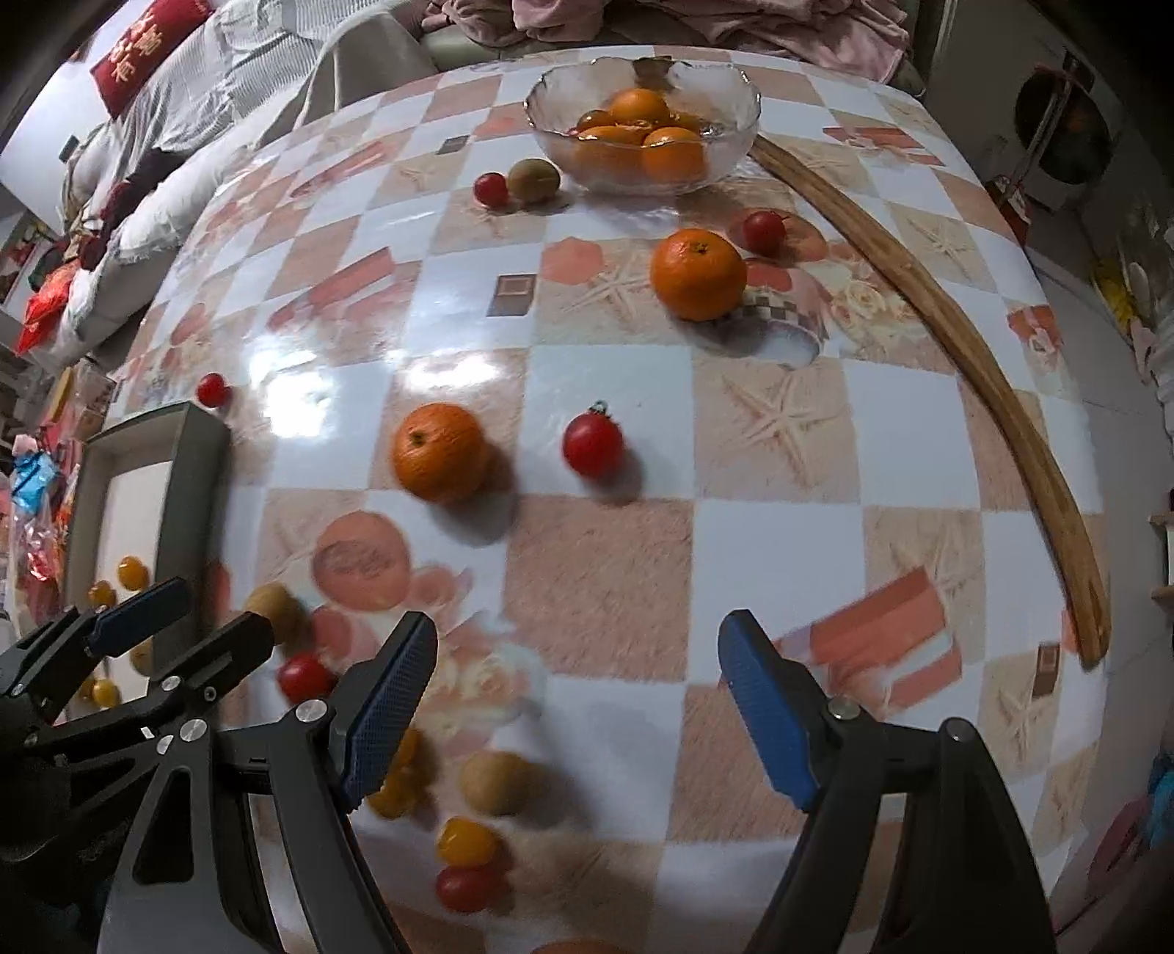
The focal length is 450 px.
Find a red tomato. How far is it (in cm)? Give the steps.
Position in the image: (592, 445)
Endpoints: (568, 466), (621, 429)
Size in the image = √((621 − 568)² + (466 − 429)²) = 65 px
Physical size ≈ 2.2 cm
Distance from the camera = focal length × physical size ÷ size in the image = 450 × 2.2 ÷ 65 = 15.2 cm
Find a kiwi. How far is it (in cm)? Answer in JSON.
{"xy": [534, 179], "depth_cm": 18.8}
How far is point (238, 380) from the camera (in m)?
0.211
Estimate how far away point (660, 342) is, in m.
0.172
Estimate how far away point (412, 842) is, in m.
0.137
